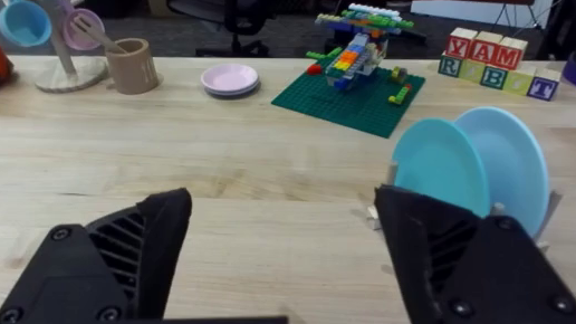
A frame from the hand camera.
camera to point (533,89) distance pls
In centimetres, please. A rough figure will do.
54 centimetres
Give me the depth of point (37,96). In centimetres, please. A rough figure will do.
56 centimetres
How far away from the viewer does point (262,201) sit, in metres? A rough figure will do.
0.40 metres
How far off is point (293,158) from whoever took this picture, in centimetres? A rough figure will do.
45 centimetres
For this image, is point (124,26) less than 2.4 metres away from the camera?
No
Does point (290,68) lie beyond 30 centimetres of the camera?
Yes
